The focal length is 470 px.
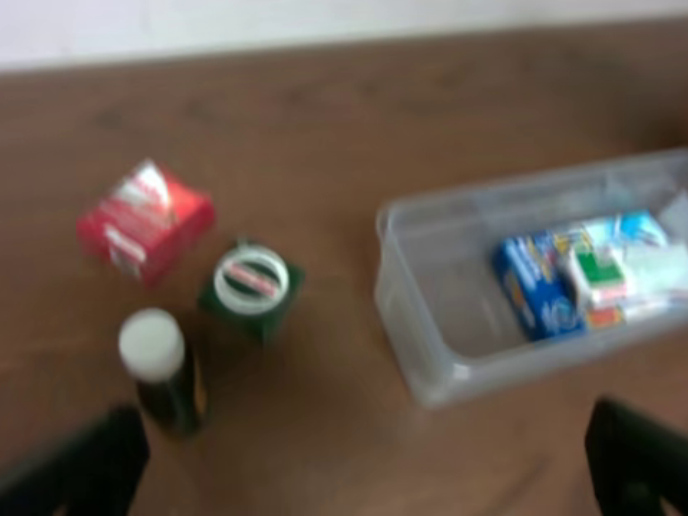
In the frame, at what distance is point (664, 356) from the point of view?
398mm

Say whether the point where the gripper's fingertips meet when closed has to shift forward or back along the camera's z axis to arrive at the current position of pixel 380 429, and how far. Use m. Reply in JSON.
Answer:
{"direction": "forward", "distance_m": 0.245}

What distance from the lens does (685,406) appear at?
1.230ft

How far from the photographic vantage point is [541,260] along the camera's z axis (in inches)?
15.56

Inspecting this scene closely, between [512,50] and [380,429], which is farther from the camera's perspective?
[512,50]

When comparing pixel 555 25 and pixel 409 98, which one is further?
pixel 555 25

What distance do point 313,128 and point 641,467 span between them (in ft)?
1.573

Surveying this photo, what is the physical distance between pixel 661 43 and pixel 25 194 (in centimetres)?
87.9

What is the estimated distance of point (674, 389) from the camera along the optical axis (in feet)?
1.253

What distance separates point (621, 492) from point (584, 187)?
1.255ft

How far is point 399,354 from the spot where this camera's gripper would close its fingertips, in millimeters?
269

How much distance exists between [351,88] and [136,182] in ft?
0.930

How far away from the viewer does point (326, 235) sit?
17.05 inches

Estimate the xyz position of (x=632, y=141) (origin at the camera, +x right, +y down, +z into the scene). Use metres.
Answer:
(0.355, -0.144, 0.560)

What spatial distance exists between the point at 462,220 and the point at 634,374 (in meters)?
0.196

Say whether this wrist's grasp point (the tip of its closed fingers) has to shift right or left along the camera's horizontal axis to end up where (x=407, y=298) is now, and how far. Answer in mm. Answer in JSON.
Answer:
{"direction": "right", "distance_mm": 40}

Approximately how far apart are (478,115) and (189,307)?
397mm

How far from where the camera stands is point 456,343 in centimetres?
38.4

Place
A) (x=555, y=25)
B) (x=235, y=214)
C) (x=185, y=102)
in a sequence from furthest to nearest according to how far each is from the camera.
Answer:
(x=555, y=25) > (x=185, y=102) > (x=235, y=214)

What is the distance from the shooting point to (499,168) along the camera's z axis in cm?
50.7

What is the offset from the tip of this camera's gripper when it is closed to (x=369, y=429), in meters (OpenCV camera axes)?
(0.017, 0.091, 0.244)

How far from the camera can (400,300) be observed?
1.026ft

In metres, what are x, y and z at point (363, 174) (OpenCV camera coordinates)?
(0.020, -0.087, 0.482)

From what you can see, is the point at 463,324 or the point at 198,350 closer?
the point at 198,350

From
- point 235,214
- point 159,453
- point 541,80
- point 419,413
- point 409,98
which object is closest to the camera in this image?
point 159,453

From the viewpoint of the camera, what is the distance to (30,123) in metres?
0.475

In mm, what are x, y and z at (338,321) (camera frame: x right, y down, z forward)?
(-4, 53, 386)
